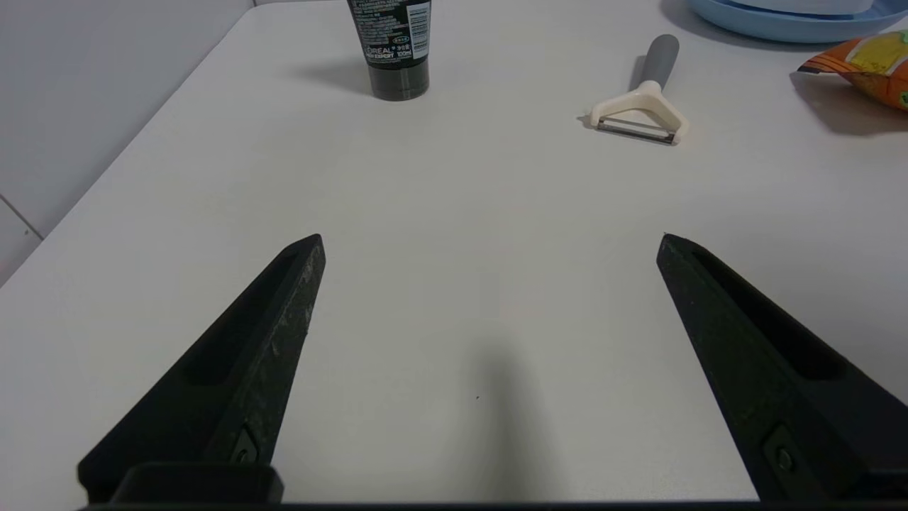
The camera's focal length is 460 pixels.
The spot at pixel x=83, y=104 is 0.03 metres above the table.
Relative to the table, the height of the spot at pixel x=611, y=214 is 0.00 metres.
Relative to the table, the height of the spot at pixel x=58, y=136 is 0.03 metres.
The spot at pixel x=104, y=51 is 0.05 metres above the table.
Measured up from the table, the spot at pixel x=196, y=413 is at 0.11 metres.
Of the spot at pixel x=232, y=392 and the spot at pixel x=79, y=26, the spot at pixel x=232, y=392 is higher.
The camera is 0.17 metres above the table.
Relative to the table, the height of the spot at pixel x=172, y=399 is 0.11 metres.
